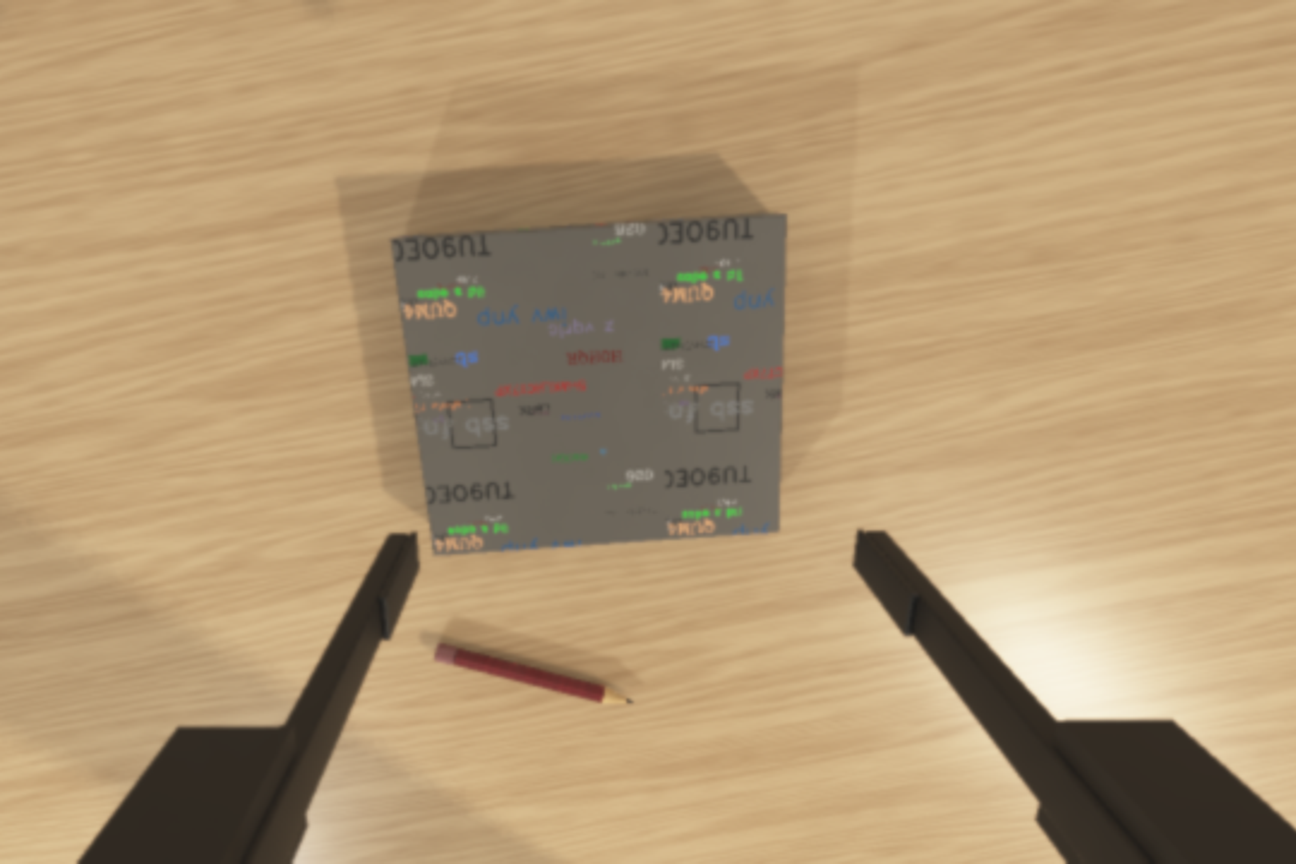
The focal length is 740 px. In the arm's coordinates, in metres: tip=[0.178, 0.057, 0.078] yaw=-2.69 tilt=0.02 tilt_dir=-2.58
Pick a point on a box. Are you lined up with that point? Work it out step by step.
Box: at (596, 380)
Where the gripper would land: (605, 403)
Error right in the image ≈ -0.004 m
Error up in the image ≈ 0.008 m
Image right, in the arm's axes = (cos(yaw), sin(yaw)) = (cos(-2.69), sin(-2.69)) = (-0.900, -0.436)
Image up, in the arm's axes = (-sin(yaw), cos(yaw)) = (0.436, -0.900)
Move = error right × image right + error up × image up = -0.004 × (-0.900, -0.436) + 0.008 × (0.436, -0.900) = (0.007, -0.005) m
Target = tip + move = (0.178, 0.057) + (0.007, -0.005) = (0.185, 0.052) m
Length of the move = √(0.007² + (-0.005)²) = 0.009 m
Lined up (within 0.02 m)? 0.009 < 0.02, so yes
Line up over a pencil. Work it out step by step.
Pencil: at (526, 675)
Where the gripper would land: (605, 403)
Error right in the image ≈ -0.032 m
Error up in the image ≈ -0.128 m
Image right, in the arm's axes = (cos(yaw), sin(yaw)) = (cos(-2.69), sin(-2.69)) = (-0.900, -0.436)
Image up, in the arm's axes = (-sin(yaw), cos(yaw)) = (0.436, -0.900)
Move = error right × image right + error up × image up = -0.032 × (-0.900, -0.436) + (-0.128) × (0.436, -0.900) = (-0.027, 0.129) m
Target = tip + move = (0.178, 0.057) + (-0.027, 0.129) = (0.151, 0.186) m
Length of the move = √((-0.027)² + 0.129²) = 0.132 m
Lined up before the move (within 0.02 m)? 0.132 ≥ 0.02, so no
